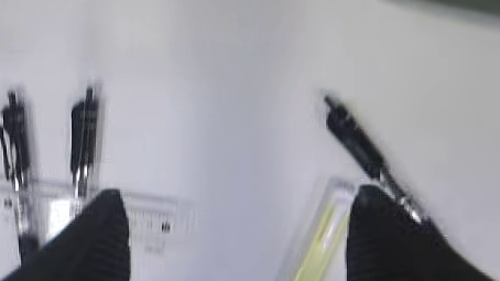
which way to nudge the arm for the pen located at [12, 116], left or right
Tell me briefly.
Confirmed: left.
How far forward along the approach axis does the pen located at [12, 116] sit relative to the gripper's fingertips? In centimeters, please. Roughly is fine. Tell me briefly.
20 cm along the approach axis.
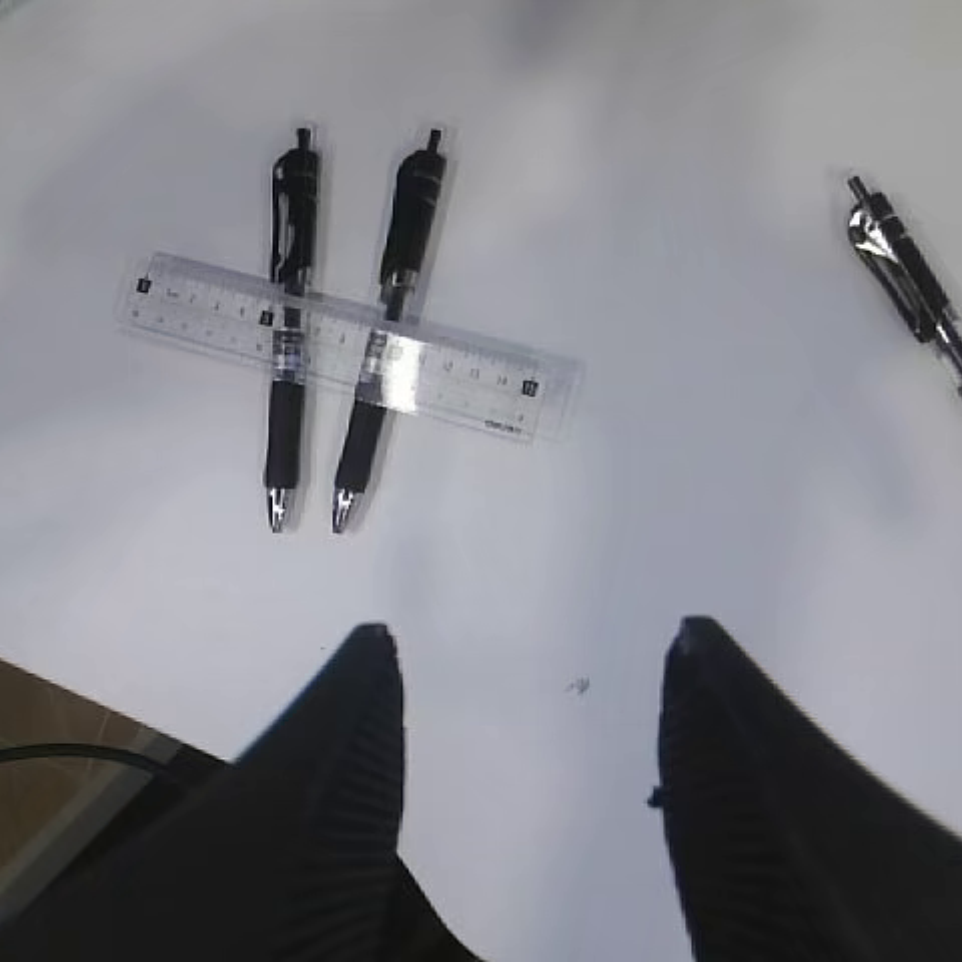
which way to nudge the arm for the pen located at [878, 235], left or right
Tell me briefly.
Confirmed: right.
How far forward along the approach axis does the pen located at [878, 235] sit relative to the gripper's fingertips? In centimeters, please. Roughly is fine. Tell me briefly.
21 cm along the approach axis.
